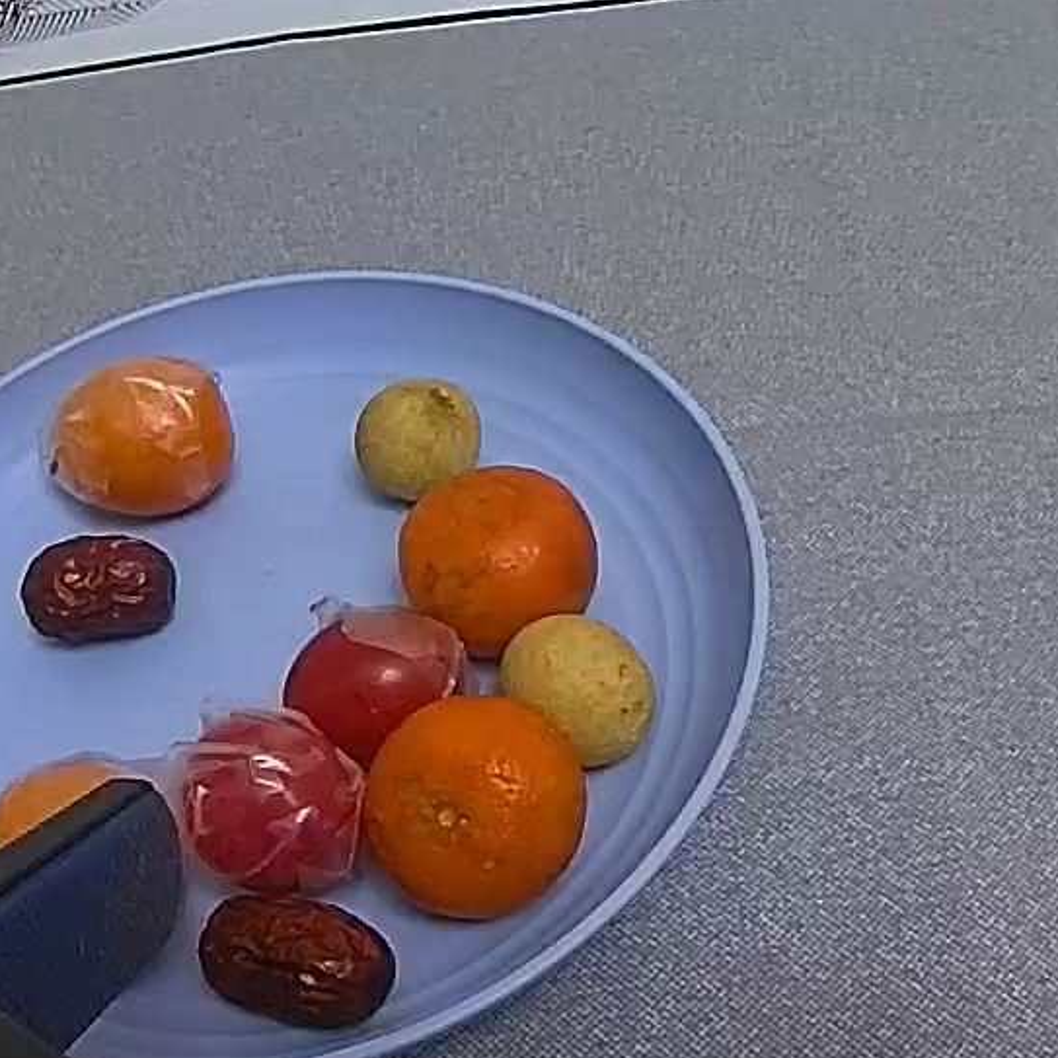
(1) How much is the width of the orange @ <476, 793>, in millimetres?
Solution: About 36 millimetres
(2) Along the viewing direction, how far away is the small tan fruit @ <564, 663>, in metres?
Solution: About 0.250 metres
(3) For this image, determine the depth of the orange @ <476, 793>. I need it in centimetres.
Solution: About 22.6 centimetres
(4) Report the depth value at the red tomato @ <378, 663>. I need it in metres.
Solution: About 0.249 metres
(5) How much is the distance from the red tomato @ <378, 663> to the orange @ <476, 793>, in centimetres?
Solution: About 3.5 centimetres
